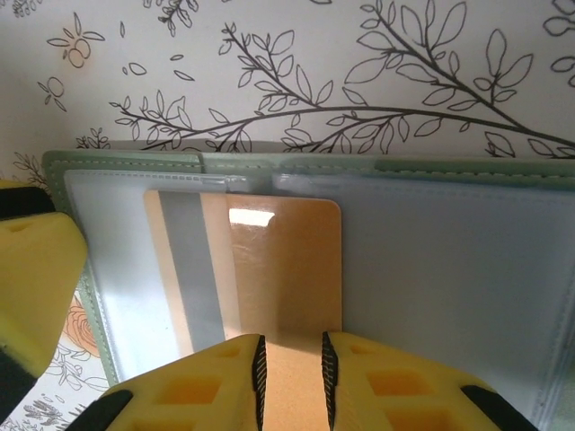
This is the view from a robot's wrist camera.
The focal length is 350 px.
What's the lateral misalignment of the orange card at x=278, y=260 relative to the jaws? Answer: 0.4 cm to the left
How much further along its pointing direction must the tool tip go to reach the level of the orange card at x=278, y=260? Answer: approximately 0.9 cm
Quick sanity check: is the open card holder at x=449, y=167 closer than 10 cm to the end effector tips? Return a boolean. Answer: true
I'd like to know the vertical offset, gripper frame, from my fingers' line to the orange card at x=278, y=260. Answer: 2.2 cm up
